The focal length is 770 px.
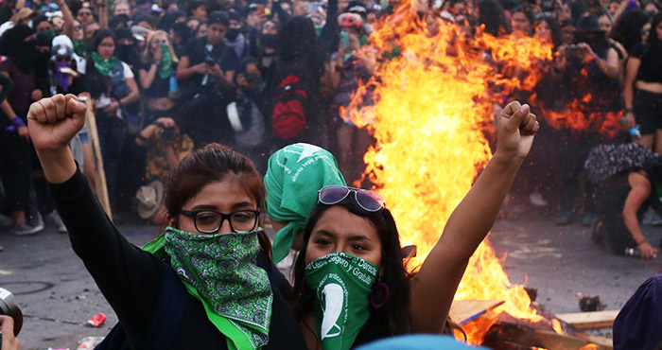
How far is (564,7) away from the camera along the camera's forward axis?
30.6 feet

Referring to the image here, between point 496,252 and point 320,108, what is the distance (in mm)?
2832

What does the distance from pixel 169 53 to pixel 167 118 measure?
0.85 meters

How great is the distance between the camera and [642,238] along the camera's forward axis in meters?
8.53

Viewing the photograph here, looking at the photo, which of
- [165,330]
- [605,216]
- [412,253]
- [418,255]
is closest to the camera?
[165,330]

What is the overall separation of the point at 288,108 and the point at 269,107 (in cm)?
26

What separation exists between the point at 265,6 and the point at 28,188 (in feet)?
12.2

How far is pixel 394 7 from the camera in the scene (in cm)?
874

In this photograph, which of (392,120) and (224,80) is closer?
(392,120)

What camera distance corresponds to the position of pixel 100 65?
9492 millimetres

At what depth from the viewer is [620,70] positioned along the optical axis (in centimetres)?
918

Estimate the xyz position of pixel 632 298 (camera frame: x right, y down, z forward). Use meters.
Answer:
(0.81, 0.33, 2.07)

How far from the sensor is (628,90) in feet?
30.1

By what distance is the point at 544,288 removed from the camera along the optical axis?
734cm

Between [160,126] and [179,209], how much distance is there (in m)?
8.04

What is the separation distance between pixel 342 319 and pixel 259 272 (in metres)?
0.31

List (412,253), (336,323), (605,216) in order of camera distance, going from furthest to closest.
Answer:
1. (605,216)
2. (412,253)
3. (336,323)

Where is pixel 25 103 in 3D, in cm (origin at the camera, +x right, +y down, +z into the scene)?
(-362, -84, 905)

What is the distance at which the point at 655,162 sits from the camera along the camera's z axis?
8695mm

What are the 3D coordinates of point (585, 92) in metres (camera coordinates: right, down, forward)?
(3.13, -1.02, 9.40)

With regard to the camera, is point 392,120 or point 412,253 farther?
point 392,120

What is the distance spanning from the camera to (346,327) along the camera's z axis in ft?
7.50

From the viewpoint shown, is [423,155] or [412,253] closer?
[412,253]
